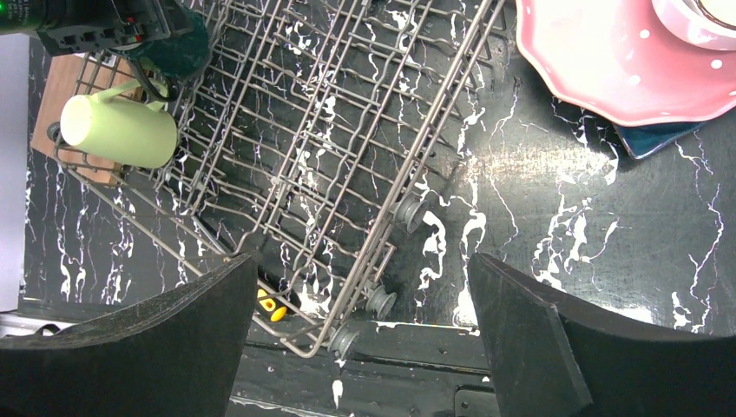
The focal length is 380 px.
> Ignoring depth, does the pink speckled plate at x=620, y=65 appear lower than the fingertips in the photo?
no
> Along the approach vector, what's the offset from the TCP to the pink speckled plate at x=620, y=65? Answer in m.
0.18
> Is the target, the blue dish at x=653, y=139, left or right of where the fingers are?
right
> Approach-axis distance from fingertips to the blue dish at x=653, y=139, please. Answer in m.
0.14
